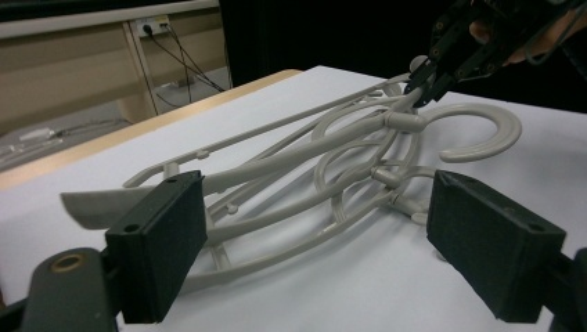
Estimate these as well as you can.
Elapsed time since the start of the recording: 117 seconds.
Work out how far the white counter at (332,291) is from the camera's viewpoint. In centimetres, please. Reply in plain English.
Roughly 21.9 centimetres.
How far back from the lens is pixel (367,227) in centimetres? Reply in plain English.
The depth is 26.8 centimetres.
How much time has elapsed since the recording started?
117 seconds
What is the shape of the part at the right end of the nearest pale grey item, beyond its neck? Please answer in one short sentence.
It is a curved, open hook.
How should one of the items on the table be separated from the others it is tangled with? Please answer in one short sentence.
Grip one hanger firmly near its neck and lift it slowly so that it slides free without snagging the others.
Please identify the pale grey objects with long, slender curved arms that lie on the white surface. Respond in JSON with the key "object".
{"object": "clothes hangers"}
